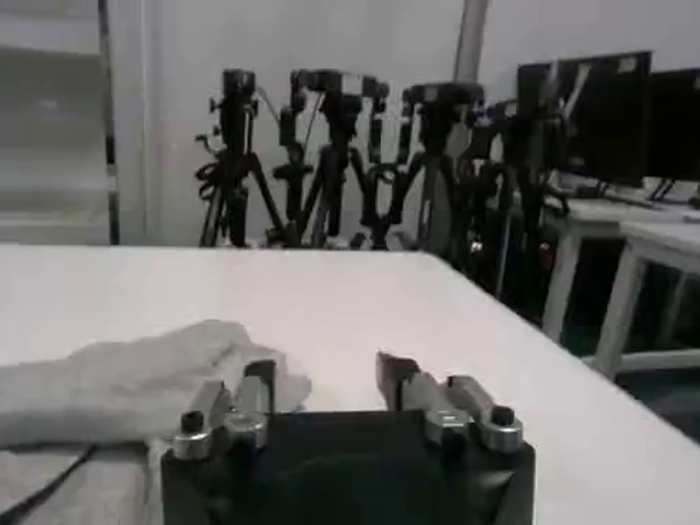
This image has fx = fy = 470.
The white worktop located at [458, 321] has a depth from the camera of 0.46 meters.
The z-distance from the camera to the surface at [442, 240] is 1.31 meters.
The distance between the lens and the surface at [27, 311] is 0.39 meters.
